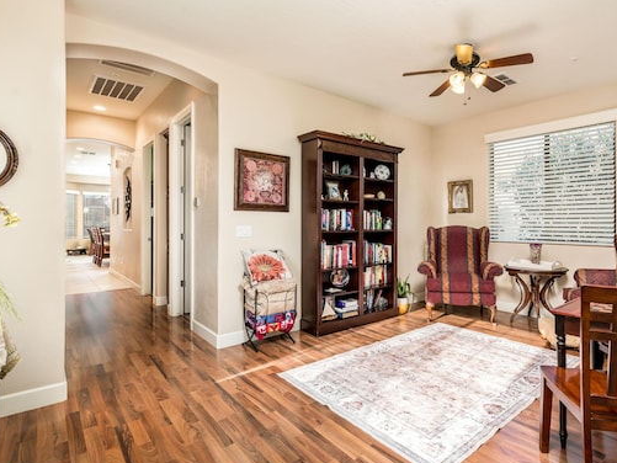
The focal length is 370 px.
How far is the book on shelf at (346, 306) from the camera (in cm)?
418.4
